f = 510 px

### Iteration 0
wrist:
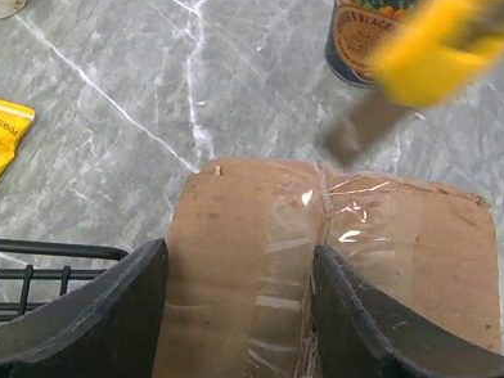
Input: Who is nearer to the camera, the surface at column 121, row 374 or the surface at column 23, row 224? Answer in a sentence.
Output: The surface at column 121, row 374 is closer to the camera.
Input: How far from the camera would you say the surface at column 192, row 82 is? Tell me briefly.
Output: Close to 17.4 in.
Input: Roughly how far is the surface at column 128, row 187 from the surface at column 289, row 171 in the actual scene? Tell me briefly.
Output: About 10.3 in apart.
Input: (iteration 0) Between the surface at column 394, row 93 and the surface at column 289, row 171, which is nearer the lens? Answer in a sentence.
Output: Pretty sure it's the surface at column 394, row 93.

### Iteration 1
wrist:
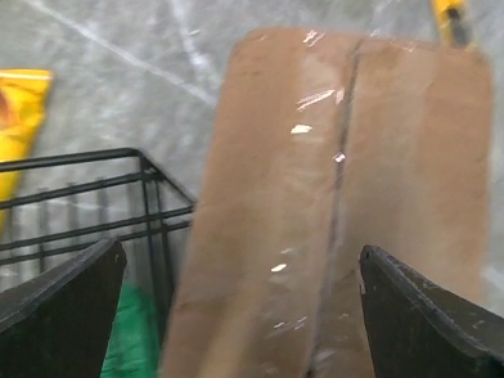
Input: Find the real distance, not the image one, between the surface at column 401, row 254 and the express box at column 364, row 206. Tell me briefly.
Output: Approximately 0.8 in.
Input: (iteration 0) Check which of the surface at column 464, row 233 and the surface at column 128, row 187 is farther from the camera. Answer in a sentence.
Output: The surface at column 128, row 187 is farther.
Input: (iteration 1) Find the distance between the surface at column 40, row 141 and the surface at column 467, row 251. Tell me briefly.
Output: Approximately 15.7 in.
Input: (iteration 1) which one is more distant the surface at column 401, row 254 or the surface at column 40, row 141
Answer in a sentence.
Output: The surface at column 40, row 141 is more distant.
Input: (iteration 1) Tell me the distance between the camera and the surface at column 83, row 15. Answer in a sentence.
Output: The surface at column 83, row 15 sits about 19.4 in away.
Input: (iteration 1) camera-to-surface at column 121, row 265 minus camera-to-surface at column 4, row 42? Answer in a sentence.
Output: That's about -13.5 in.
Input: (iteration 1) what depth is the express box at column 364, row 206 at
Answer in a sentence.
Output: I'd say 6.7 in.
